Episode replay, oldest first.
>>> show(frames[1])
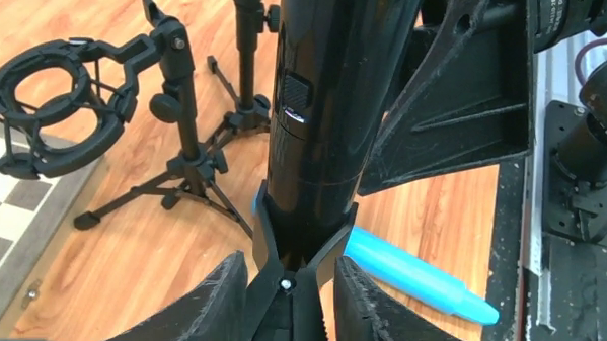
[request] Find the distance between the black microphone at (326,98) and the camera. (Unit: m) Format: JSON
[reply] {"answer_m": 0.121}
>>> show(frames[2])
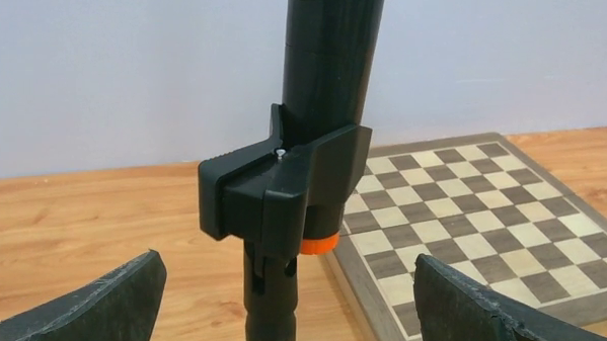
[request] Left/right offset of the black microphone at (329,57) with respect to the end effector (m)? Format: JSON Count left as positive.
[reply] {"left_m": -0.015}
